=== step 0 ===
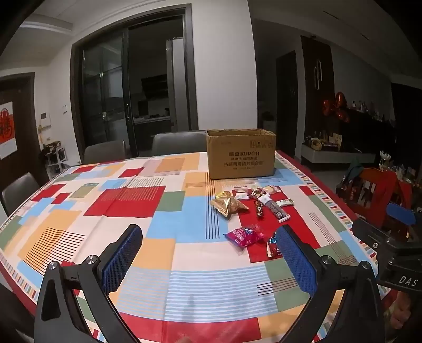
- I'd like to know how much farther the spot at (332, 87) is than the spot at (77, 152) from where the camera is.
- approx. 28 cm
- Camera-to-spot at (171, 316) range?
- approx. 17 cm
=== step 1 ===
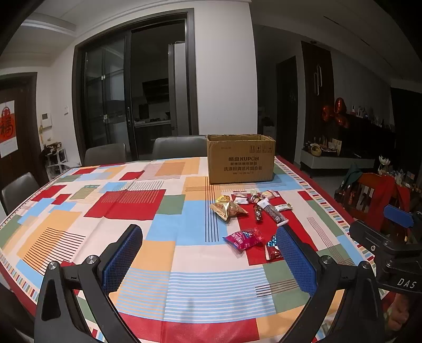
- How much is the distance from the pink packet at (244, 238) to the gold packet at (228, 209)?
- approx. 9 cm
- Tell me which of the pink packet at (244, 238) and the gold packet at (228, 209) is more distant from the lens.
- the gold packet
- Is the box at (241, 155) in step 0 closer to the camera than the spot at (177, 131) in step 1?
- yes
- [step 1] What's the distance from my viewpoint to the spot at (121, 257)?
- approx. 7 cm
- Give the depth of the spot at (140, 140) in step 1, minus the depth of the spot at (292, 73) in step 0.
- 123 cm
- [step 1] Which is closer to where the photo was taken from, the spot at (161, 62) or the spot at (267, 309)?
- the spot at (267, 309)
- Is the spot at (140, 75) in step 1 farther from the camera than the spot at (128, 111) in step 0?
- yes
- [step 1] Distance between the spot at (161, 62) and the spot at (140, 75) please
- approx. 57 cm
